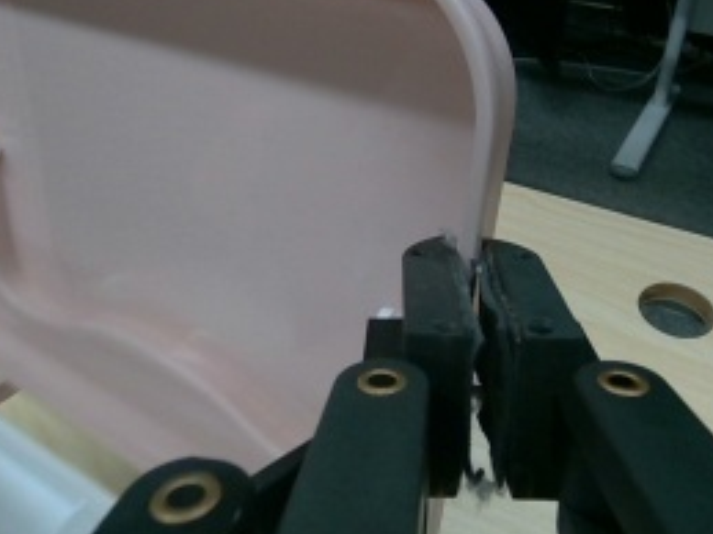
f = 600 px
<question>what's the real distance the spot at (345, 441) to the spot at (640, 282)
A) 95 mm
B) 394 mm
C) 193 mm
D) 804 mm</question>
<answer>B</answer>
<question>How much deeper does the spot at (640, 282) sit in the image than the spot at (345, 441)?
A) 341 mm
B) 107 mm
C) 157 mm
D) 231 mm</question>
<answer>A</answer>
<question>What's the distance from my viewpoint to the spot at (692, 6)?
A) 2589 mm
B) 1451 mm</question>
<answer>B</answer>
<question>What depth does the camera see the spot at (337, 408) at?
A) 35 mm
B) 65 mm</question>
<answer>B</answer>
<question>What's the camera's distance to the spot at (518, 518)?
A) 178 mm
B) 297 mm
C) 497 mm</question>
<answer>B</answer>
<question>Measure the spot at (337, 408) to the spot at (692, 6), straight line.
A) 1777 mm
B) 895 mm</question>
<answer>A</answer>
